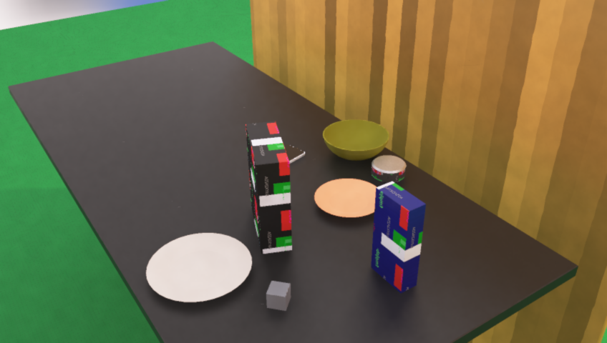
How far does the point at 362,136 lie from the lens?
64.27 inches

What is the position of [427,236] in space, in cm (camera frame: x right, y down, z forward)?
(26.8, 14.0, 128.1)

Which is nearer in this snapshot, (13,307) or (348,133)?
(348,133)

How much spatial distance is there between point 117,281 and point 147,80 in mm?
804

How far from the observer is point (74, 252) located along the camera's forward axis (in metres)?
2.443

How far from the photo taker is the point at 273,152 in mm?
1160

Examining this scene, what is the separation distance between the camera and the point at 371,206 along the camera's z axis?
136.2 cm

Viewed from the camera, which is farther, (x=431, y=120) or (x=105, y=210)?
(x=431, y=120)

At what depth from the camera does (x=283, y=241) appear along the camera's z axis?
4.033 ft

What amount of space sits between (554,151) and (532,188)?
125 mm

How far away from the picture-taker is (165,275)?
117.3 centimetres

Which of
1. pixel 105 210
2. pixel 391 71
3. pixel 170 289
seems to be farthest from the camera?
pixel 391 71

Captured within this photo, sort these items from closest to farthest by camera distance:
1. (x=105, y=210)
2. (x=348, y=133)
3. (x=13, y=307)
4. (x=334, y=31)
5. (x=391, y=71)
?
(x=105, y=210) → (x=348, y=133) → (x=391, y=71) → (x=334, y=31) → (x=13, y=307)

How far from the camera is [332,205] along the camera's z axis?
1377 millimetres

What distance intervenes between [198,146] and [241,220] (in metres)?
0.374

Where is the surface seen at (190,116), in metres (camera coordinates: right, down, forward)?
(-0.340, -0.165, 1.790)

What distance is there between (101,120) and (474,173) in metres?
1.095

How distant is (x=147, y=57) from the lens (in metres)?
2.220

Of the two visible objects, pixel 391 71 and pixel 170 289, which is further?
pixel 391 71

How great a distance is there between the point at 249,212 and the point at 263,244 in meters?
0.157

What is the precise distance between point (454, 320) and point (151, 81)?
1.370 metres

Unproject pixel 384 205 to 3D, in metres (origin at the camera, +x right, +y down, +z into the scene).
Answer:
(0.148, 0.062, 1.090)

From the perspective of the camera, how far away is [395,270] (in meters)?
1.123
